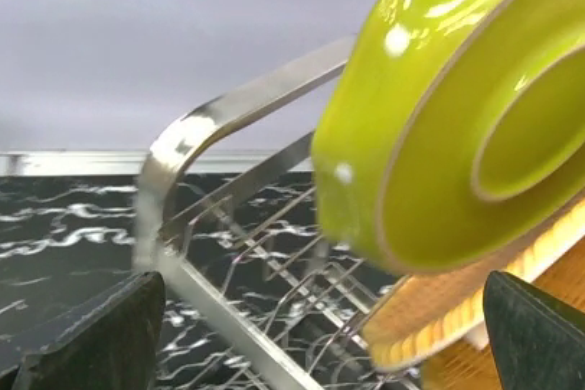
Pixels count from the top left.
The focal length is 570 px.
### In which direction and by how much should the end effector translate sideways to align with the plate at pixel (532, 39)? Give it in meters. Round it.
0.07 m to the right

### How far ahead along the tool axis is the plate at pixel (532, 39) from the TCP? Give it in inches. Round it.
~3 in

